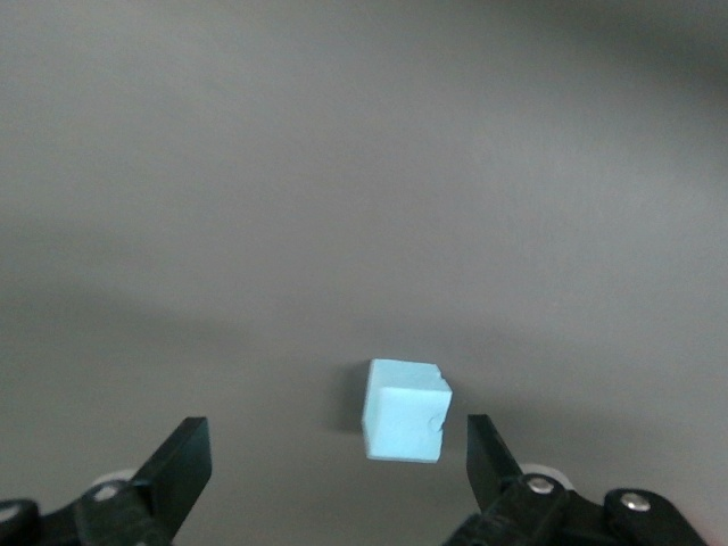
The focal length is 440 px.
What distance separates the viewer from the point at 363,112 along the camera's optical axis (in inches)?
14.01

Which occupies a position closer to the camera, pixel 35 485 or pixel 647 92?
pixel 647 92

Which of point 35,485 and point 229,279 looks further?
point 35,485

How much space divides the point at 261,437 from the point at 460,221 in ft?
0.874

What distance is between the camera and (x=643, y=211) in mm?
388

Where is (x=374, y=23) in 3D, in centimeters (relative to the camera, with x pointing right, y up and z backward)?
(0.6, 20.0, -34.3)

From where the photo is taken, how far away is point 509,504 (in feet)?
0.325

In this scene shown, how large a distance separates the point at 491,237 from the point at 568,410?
0.615 feet

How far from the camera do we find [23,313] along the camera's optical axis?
370 millimetres

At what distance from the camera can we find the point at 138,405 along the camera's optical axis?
39.3 cm

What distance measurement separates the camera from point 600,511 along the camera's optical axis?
0.335 ft

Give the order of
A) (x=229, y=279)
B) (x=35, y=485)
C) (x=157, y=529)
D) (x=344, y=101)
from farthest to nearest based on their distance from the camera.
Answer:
(x=35, y=485)
(x=229, y=279)
(x=344, y=101)
(x=157, y=529)

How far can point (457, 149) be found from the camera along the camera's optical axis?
1.202 feet

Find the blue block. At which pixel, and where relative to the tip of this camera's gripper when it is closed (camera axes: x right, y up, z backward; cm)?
(406,411), offset (4.1, -4.1, -17.7)

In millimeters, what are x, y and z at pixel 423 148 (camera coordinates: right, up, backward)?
(46, 107, -364)

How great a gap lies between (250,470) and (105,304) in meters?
0.199

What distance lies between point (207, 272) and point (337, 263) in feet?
0.362

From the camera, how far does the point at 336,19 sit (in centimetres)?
34.1
